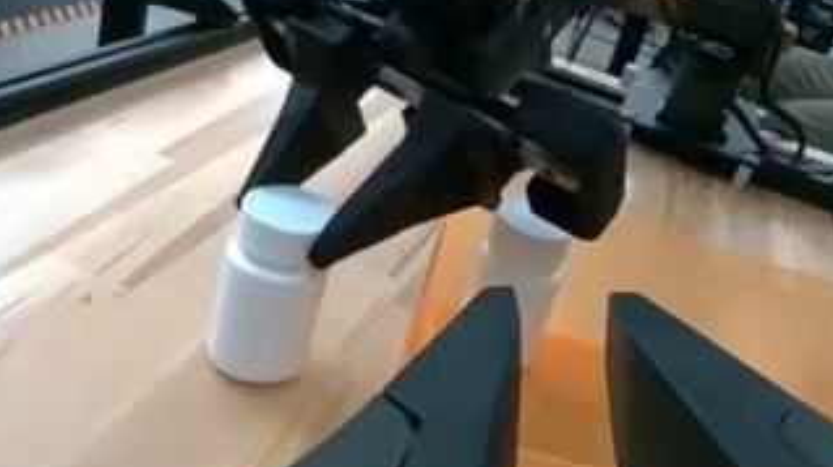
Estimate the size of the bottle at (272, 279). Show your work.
True size ≈ 8.0 cm
Endpoints: (248, 382), (294, 186)
Size in pixels = √((294 − 248)² + (382 − 186)²) = 201 px
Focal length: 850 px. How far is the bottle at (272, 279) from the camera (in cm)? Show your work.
Distance from the camera = focal length × true size / size in pixels = 850 × 8.0 / 201 = 33.8 cm
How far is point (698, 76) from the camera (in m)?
0.731
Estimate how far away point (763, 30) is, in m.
0.686
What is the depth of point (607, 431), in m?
0.372
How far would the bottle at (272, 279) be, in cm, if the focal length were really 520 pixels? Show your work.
Distance from the camera = focal length × true size / size in pixels = 520 × 8.0 / 201 = 20.7 cm
